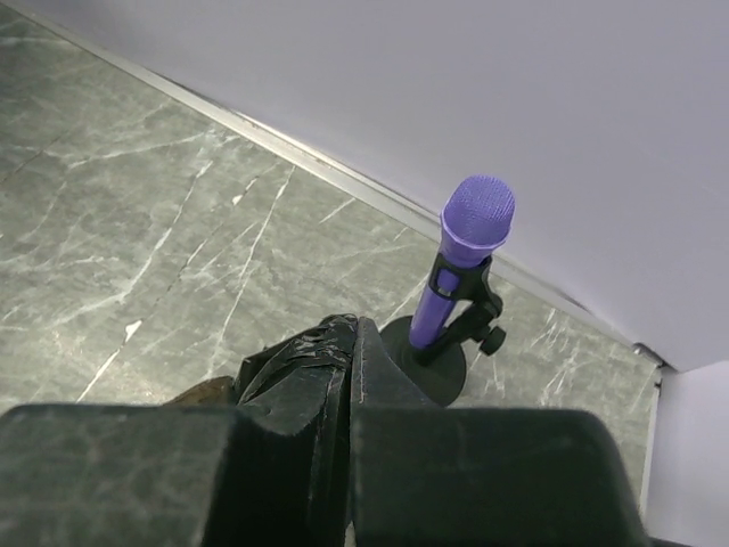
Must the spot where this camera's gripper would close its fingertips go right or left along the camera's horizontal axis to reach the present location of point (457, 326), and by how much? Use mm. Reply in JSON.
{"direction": "right", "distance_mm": 82}

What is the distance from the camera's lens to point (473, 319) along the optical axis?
382mm

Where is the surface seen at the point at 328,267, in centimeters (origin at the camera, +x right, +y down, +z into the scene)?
(-5.5, -0.5, 55.5)

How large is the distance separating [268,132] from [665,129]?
18.56 inches

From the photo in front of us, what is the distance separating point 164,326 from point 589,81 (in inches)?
18.94

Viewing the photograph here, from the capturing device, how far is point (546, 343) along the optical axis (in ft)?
1.92

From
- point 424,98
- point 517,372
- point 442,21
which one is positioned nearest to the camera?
point 442,21

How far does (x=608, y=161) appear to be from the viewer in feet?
1.47

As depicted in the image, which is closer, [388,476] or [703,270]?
[388,476]

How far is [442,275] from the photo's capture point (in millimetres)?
358

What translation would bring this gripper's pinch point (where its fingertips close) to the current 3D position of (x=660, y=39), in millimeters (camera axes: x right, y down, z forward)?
(231, -200, 198)

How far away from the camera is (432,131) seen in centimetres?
52.6

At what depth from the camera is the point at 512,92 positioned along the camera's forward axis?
439 mm

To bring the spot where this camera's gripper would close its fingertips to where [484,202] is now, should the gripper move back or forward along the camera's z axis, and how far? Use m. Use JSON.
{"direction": "forward", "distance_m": 0.146}

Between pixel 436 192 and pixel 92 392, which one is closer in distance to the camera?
pixel 92 392

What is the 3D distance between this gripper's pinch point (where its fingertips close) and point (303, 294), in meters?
0.39

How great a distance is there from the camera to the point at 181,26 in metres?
0.55

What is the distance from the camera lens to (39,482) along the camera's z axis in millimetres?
31

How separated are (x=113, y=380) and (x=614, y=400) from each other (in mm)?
589

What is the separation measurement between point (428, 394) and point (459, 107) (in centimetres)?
31.6

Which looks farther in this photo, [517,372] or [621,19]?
[517,372]

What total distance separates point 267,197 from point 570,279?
0.42m

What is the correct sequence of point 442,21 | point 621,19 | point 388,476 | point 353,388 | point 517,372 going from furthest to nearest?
1. point 517,372
2. point 442,21
3. point 621,19
4. point 353,388
5. point 388,476

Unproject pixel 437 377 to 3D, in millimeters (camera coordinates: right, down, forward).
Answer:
(74, 121, 510)

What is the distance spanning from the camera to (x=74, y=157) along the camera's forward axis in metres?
0.53

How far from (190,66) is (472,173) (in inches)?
15.98

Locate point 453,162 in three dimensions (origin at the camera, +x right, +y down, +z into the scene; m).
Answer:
(0.099, -0.133, 0.550)
